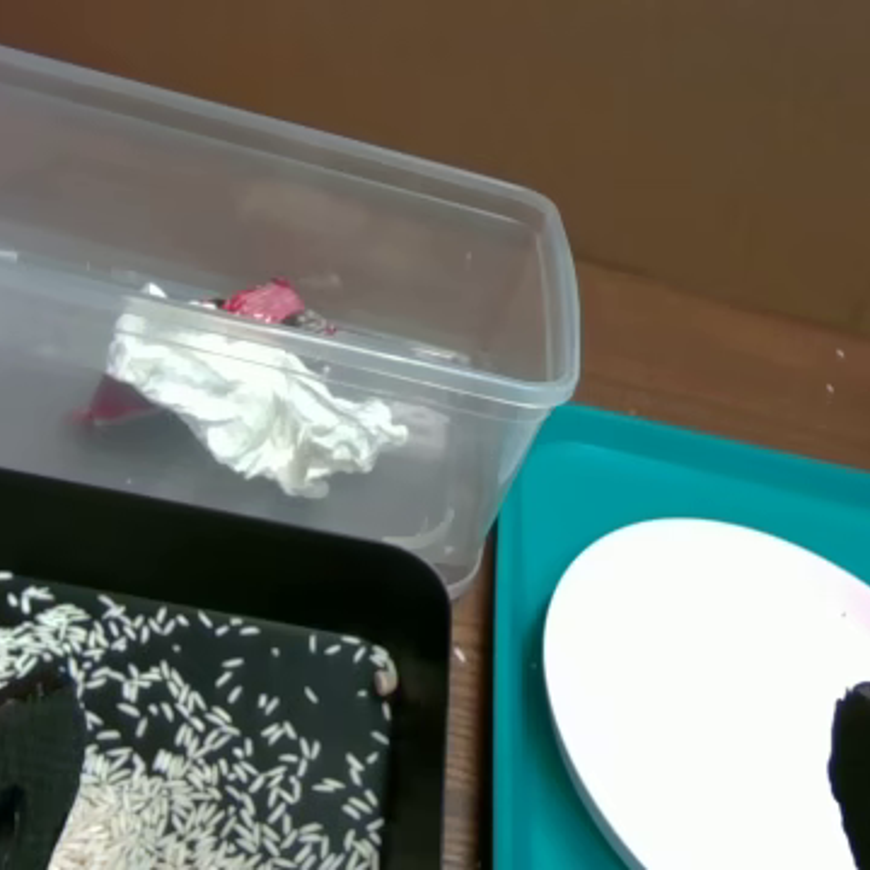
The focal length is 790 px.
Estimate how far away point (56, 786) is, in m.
0.090
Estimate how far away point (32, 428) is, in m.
0.277
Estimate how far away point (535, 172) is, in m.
0.576
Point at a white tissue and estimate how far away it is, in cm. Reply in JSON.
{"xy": [291, 433], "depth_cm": 27.2}
